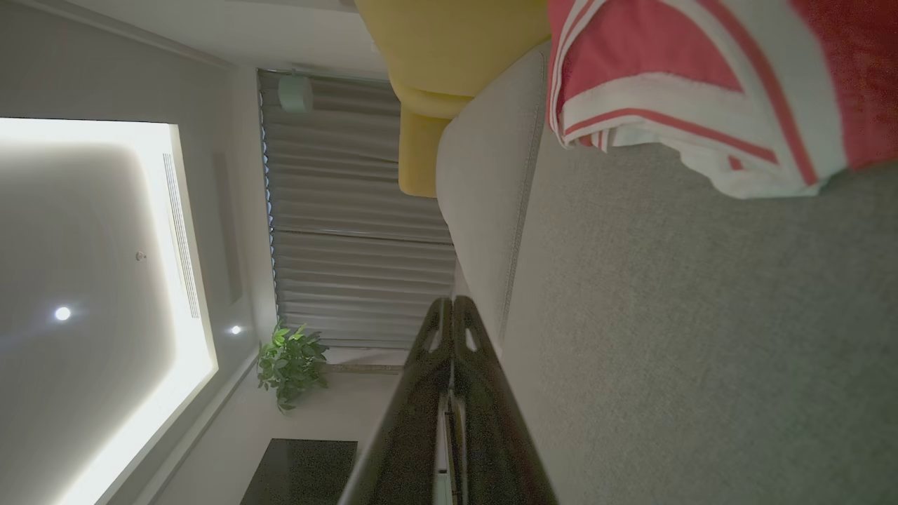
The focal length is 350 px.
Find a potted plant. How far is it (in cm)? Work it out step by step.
Location: (291, 360)
Endpoints: (290, 409), (293, 332)
Apparent size = √((293 - 290)² + (409 - 332)²) = 77 px
Physical size ≈ 73.5 cm
Depth = focal length · physical size / apparent size = 350 · 73.5 / 77 = 334.1 cm
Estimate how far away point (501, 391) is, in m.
0.069
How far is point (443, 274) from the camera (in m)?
3.915
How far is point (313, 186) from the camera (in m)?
3.488
